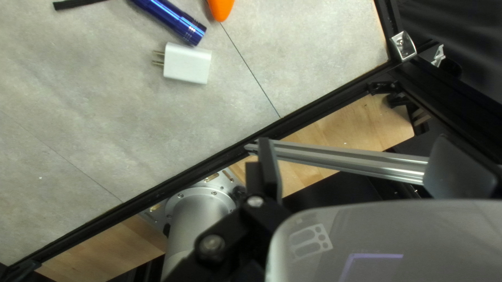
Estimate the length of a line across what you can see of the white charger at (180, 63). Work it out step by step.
Physical span ~ 3.8 cm
Endpoints: (178, 79), (183, 46)
Span in pixels = sqrt((183 - 178)**2 + (79 - 46)**2) = 33 px
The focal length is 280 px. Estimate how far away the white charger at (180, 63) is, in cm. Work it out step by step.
Depth = focal length * physical span / span in pixels = 280 * 3.8 / 33 = 32.2 cm
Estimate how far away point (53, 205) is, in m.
0.469
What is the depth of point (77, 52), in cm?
33.3
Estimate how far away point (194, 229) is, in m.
0.409
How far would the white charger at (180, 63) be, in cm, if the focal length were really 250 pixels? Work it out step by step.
Depth = focal length * physical span / span in pixels = 250 * 3.8 / 33 = 28.8 cm
